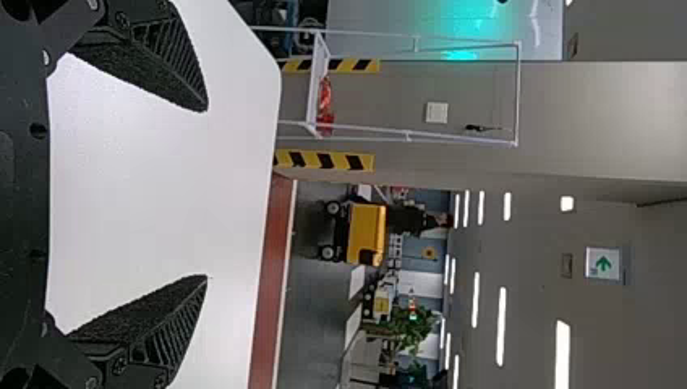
Guess how far pixel (616, 140) is from the lens. Use m. A rough figure will do. Answer: 1.9m
Guess how far pixel (459, 365) is from the lens. Use m. A rough figure will do. Answer: 9.4m
Guess how far pixel (483, 122) is from the lens. Use m. A rough figure will do. Answer: 2.1m
Guess how far pixel (341, 208) is from the lens. Use m. A rough figure will do. Answer: 4.3m
Guess how far pixel (558, 218) is from the lens. Use m. A rough figure will do. Answer: 4.0m
Guess how far pixel (648, 370) is from the lens. Use m. A rough figure will do. Answer: 2.4m
What's the distance between pixel (341, 208) and pixel (459, 365) (m)? A rough figure will do. Answer: 7.5m
